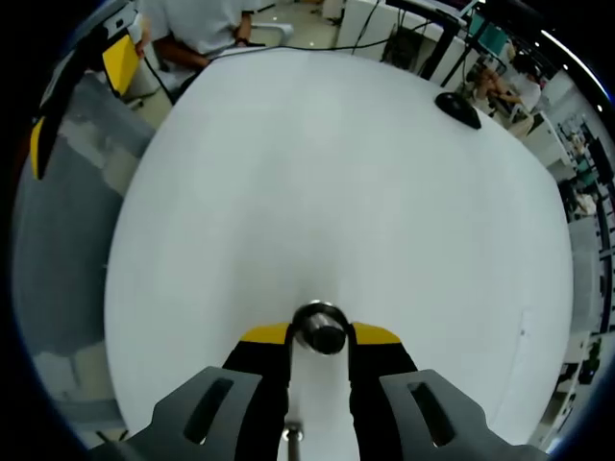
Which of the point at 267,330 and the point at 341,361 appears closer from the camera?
the point at 267,330

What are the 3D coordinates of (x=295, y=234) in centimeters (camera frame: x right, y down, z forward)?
(-1.6, 0.0, 17.1)

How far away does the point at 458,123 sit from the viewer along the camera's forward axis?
9.95 inches

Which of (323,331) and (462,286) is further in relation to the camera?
(462,286)

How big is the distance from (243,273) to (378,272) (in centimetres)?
11.4

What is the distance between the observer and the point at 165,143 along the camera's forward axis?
0.603 ft

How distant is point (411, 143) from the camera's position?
21.6 cm

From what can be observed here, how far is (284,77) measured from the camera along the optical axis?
230 millimetres

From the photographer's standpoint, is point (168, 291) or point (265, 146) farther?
point (265, 146)

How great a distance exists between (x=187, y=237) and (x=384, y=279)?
18.1 cm

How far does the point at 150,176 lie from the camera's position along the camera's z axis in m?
0.171

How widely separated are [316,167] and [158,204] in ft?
0.558

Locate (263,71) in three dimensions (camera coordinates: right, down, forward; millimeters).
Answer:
(-79, -253, 232)

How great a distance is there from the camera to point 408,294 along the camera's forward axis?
167 mm

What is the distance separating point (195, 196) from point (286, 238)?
10.0 cm

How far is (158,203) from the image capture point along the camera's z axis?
0.539 feet

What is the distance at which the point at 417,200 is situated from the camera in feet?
0.635

